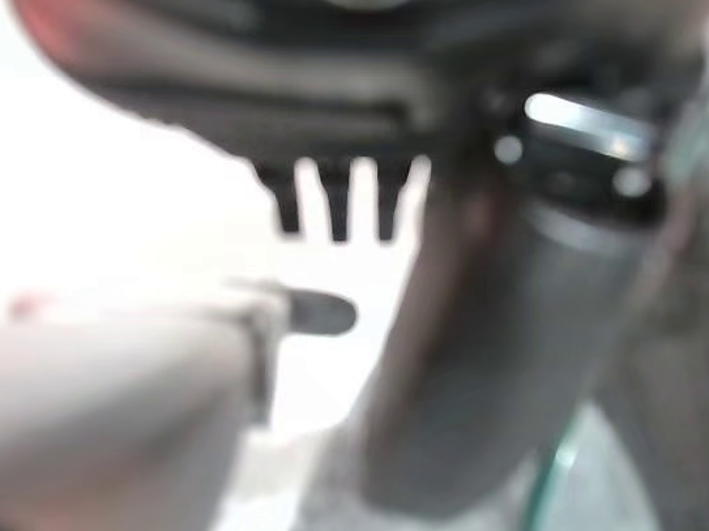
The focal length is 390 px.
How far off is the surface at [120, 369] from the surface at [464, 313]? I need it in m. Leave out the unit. 0.080
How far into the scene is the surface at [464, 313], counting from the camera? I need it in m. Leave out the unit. 0.060
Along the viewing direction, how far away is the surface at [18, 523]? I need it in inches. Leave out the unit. 3.5
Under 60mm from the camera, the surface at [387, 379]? No
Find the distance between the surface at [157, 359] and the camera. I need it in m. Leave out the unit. 0.101
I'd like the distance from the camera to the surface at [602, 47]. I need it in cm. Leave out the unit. 4.7
